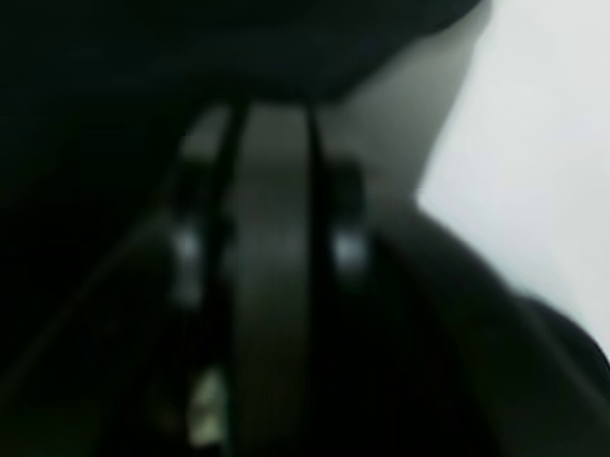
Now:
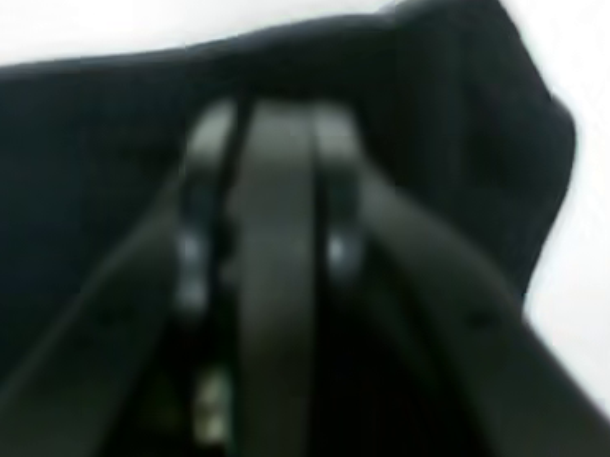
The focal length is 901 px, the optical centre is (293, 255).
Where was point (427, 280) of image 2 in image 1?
on the gripper
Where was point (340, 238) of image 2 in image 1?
on the gripper
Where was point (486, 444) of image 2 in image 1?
on the gripper
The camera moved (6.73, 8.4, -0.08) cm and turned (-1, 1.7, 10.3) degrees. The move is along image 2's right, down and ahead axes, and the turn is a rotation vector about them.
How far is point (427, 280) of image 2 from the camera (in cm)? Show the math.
Same point in image 1: it moves with the camera, so can't triangulate
Estimated depth ≈ 9.0 cm
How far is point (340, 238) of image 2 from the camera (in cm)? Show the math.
Same point in image 1: it moves with the camera, so can't triangulate
Estimated depth ≈ 9.6 cm
